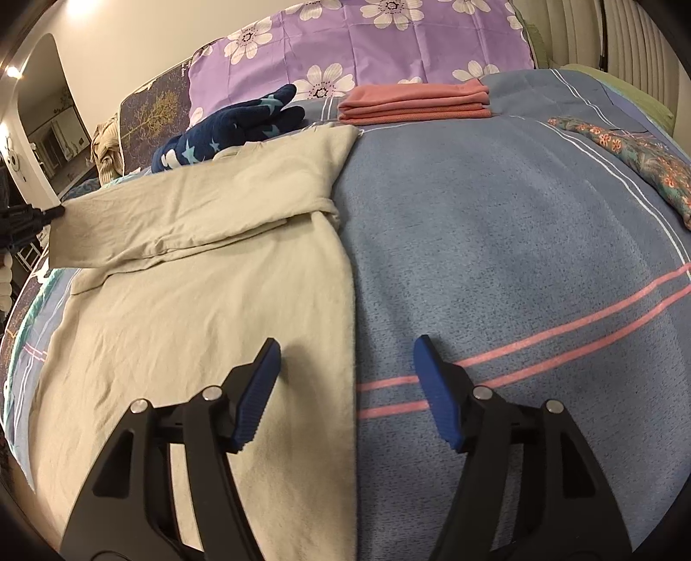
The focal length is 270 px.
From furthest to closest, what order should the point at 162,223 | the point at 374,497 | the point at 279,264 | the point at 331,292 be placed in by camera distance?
the point at 162,223
the point at 279,264
the point at 331,292
the point at 374,497

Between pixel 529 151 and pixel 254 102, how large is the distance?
413 mm

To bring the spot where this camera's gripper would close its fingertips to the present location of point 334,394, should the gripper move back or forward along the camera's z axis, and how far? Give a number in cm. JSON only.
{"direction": "back", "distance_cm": 2.8}

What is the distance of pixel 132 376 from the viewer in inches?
4.98

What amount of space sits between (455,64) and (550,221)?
36.76 inches

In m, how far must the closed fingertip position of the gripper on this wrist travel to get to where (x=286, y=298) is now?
0.04

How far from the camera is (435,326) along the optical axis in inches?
4.43

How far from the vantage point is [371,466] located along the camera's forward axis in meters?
0.08

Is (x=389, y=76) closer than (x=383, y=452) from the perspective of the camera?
No

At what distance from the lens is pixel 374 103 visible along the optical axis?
0.28 m

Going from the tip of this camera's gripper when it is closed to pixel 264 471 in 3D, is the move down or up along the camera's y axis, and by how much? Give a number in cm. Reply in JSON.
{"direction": "down", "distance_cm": 4.4}

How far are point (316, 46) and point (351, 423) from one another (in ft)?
3.56

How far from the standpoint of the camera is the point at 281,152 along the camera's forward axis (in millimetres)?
291

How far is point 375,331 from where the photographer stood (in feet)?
0.39

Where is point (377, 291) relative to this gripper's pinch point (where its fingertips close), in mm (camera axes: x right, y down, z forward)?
(14, -28, 4)

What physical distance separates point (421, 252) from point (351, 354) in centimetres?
6.8

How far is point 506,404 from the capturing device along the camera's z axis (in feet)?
0.21

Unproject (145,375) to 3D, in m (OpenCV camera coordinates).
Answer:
(-0.129, 0.065, 0.126)

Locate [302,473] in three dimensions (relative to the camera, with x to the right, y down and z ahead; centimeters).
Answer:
(-1.7, 7.7, 8.1)

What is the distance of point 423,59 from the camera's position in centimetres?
67.8

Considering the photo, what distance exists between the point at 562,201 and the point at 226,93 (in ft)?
3.71

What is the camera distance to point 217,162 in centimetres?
32.5

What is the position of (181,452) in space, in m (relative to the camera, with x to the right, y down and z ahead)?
(-0.083, 0.089, 0.092)

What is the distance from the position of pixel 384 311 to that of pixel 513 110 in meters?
0.51

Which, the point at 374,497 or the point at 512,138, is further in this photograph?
the point at 512,138

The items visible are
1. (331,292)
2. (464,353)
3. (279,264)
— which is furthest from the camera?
(279,264)

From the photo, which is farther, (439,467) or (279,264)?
(279,264)
